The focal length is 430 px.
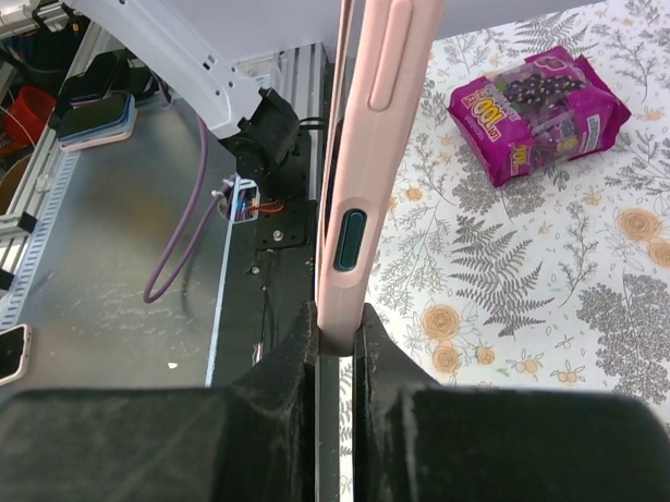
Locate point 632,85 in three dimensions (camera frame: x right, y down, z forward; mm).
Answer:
(380, -211, 538)

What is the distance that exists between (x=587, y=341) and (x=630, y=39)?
0.437 m

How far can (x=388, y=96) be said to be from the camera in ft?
0.273

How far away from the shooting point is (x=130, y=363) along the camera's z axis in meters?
0.542

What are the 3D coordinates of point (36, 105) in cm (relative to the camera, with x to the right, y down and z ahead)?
(-155.4, -76.0, 223.4)

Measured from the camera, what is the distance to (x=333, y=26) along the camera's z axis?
0.729 m

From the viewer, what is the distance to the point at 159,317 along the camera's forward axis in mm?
564

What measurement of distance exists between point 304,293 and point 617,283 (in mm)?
340

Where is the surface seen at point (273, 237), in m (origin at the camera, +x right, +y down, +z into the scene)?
(-0.080, -0.017, 0.565)

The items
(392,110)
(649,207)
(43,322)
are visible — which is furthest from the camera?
(43,322)

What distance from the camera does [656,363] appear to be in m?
0.386

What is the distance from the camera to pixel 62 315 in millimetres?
613

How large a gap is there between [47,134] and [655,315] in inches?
40.71

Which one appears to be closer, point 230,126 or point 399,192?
point 230,126

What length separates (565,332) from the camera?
42.1 centimetres

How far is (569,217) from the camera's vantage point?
18.78 inches

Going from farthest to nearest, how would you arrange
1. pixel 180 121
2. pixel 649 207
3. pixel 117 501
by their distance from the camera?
pixel 180 121, pixel 649 207, pixel 117 501

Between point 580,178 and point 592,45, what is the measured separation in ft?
0.755

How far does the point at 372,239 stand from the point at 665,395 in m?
0.417

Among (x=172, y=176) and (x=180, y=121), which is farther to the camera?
(x=180, y=121)

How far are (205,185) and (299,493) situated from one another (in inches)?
25.04

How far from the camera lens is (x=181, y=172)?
2.265 ft

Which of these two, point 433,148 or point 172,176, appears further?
point 172,176
